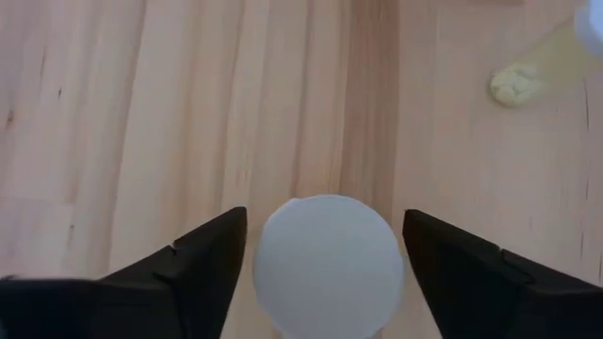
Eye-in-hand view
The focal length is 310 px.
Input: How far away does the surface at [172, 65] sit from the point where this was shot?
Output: 16 centimetres
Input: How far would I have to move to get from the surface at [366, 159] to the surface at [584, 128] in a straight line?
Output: 11 centimetres
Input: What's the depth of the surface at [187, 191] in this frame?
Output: 15 centimetres
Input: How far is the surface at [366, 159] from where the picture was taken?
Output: 15 centimetres
